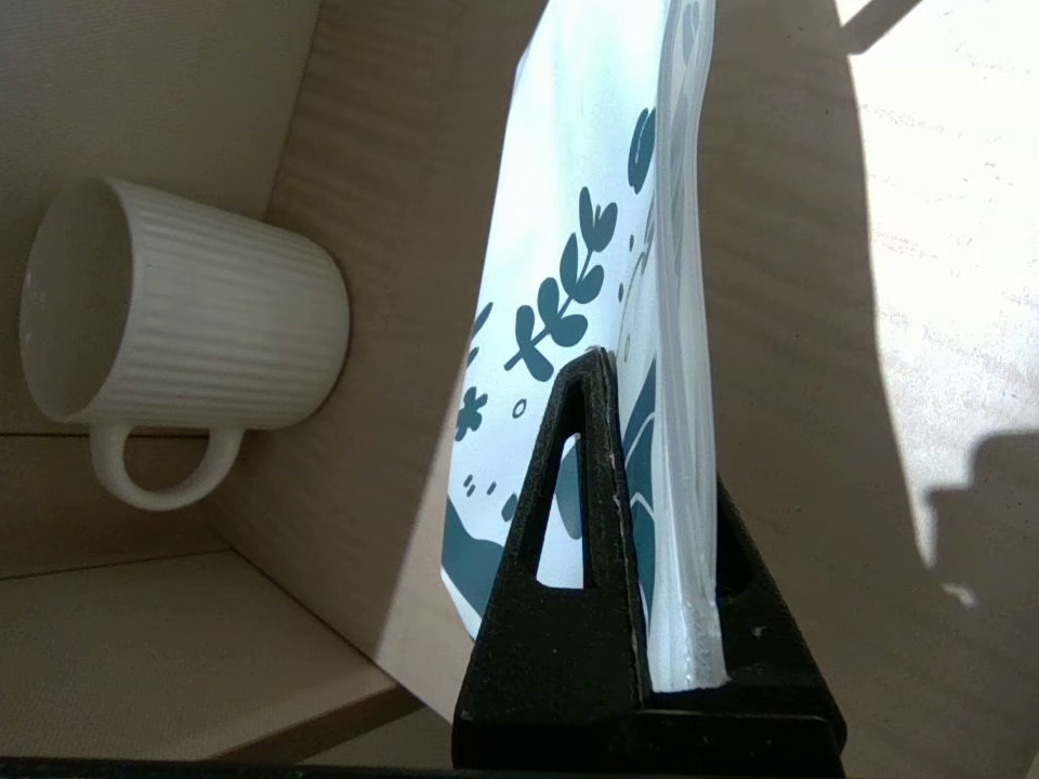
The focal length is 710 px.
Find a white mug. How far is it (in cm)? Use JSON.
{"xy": [185, 326], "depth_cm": 25.5}
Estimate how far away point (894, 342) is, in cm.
18.9
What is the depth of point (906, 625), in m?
0.184
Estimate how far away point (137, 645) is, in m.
0.262
